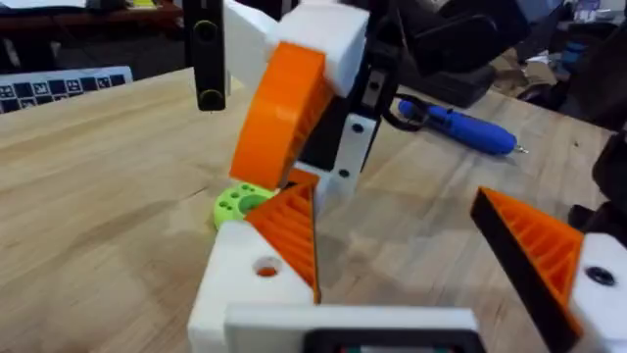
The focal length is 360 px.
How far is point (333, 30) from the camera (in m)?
0.148
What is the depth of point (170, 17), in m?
1.437
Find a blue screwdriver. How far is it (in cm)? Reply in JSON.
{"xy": [480, 133], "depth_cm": 58.7}
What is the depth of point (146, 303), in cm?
30.2
